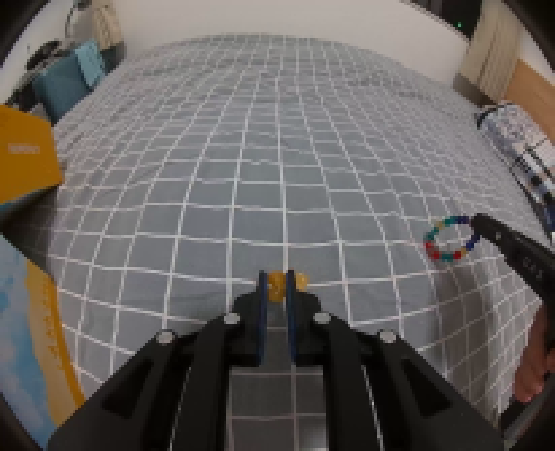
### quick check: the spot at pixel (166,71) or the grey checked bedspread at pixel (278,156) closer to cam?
the grey checked bedspread at pixel (278,156)

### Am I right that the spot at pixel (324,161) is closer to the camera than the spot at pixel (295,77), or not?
yes

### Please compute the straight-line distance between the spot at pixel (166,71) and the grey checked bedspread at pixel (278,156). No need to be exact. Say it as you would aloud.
six hundred sixteen millimetres

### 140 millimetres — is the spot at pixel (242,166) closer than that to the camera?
no

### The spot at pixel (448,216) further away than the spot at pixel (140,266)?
yes

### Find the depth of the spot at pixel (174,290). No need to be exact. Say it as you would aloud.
one hundred fifty-two millimetres

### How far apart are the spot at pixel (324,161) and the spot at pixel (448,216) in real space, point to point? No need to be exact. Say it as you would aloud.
one hundred ninety-six millimetres

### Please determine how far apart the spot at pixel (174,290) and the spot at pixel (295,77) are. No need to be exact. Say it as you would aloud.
five hundred seventy-five millimetres

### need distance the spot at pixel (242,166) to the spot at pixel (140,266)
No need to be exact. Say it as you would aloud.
one hundred fifty-seven millimetres

